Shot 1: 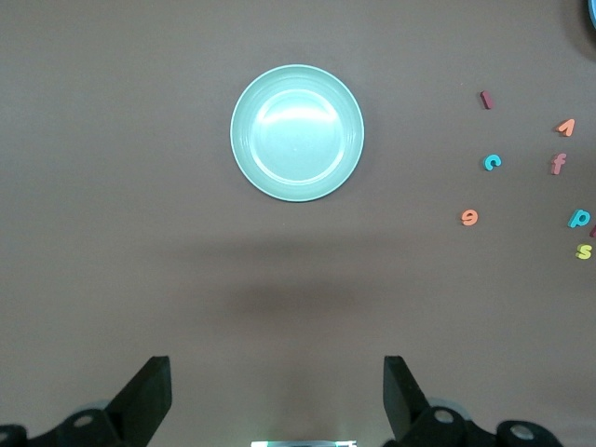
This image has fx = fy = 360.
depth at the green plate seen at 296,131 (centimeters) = 55
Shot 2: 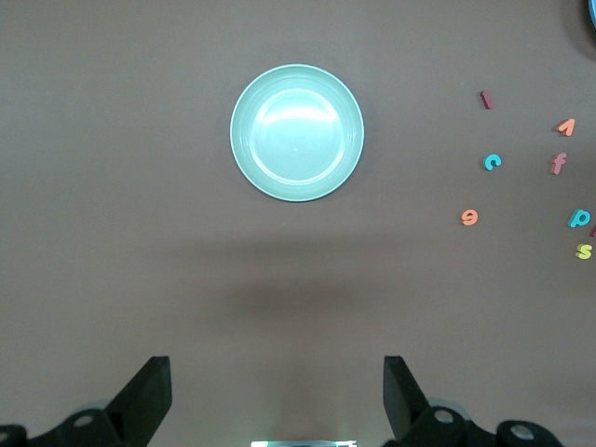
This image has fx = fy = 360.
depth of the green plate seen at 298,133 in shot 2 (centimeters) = 55
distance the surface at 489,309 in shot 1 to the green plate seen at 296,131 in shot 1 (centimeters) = 44
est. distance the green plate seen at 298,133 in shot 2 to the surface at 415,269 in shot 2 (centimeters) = 29
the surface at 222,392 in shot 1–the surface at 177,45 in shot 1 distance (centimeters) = 57
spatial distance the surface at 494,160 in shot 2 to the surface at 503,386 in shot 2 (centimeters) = 40
